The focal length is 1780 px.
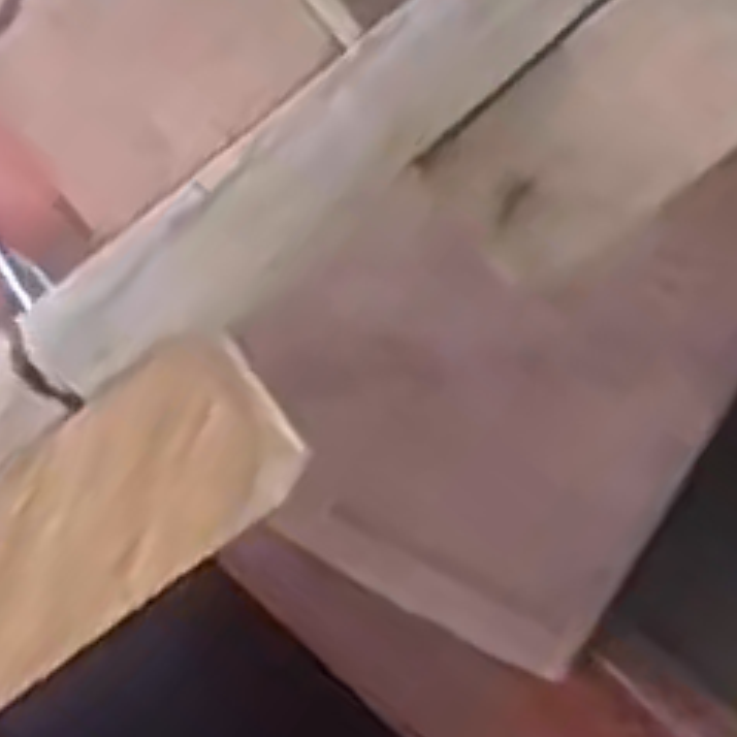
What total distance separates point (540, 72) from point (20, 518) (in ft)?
0.27

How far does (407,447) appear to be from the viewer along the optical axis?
0.34 m

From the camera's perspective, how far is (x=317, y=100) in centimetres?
20.9

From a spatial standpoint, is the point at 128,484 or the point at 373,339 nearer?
the point at 128,484

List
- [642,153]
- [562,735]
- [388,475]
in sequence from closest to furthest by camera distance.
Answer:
[642,153] < [388,475] < [562,735]

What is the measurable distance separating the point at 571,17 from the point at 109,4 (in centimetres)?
6.1

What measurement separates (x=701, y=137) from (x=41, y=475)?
0.09m

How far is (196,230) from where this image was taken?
21.0 centimetres

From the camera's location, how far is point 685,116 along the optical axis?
20.6 centimetres

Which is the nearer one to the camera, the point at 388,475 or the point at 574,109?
the point at 574,109

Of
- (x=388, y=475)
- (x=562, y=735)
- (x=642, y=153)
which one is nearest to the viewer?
(x=642, y=153)

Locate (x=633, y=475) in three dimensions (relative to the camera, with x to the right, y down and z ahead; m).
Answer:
(0.051, 0.020, 0.344)

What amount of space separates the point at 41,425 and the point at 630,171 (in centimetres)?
7.6

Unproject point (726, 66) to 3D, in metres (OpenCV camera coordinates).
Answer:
(0.041, -0.034, 0.202)

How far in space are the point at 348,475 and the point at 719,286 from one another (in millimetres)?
88

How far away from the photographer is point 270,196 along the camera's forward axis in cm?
21.0

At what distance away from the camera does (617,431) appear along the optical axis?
1.145 feet

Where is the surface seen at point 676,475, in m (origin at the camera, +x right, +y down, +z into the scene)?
(0.060, 0.021, 0.348)

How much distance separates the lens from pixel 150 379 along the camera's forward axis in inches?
8.34

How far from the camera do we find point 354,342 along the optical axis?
353 mm

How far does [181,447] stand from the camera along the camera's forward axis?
8.35 inches

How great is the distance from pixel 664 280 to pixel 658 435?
3.8 cm

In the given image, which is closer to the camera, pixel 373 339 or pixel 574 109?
pixel 574 109
